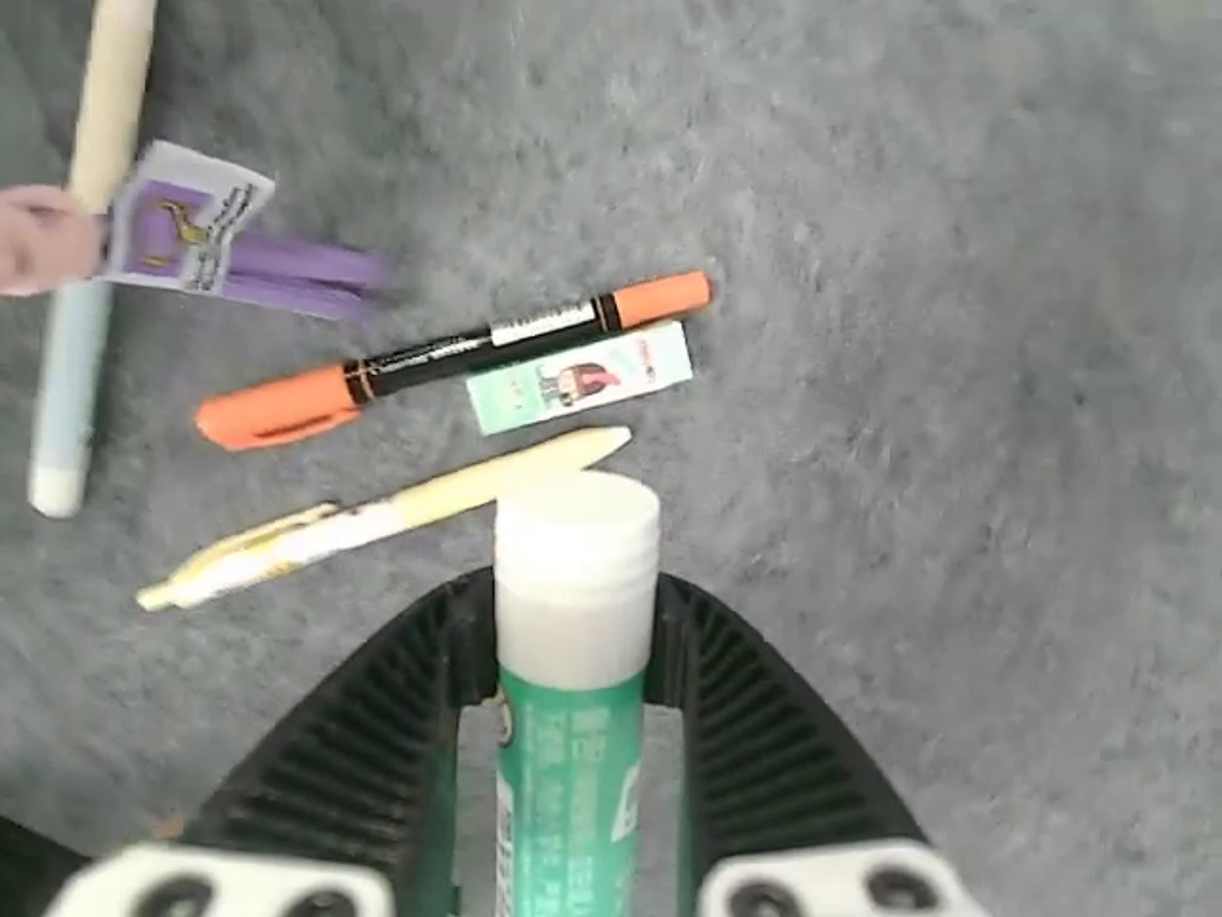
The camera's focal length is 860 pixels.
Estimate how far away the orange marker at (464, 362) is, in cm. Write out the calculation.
Real size: about 14.0 cm
Edges: (201, 432), (710, 297)
Size in pixels = sqrt((710 - 201)^2 + (432 - 297)^2) = 527 px
Distance = focal length * real size / size in pixels = 860 * 14.0 / 527 = 22.8 cm
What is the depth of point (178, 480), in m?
0.240
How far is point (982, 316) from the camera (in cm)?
25.1
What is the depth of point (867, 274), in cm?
24.4
